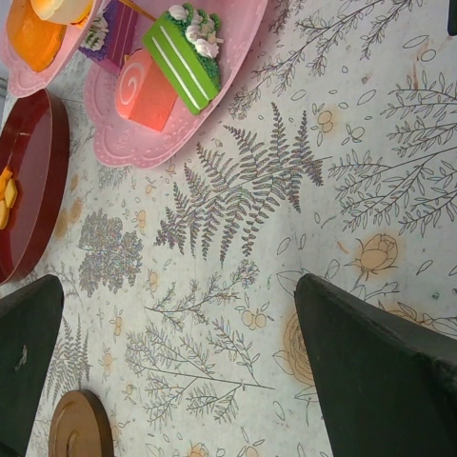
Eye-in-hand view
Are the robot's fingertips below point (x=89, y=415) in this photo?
No.
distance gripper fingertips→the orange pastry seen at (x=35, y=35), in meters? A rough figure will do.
The gap is 0.24 m.
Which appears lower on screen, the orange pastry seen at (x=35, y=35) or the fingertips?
The fingertips are lower in the photo.
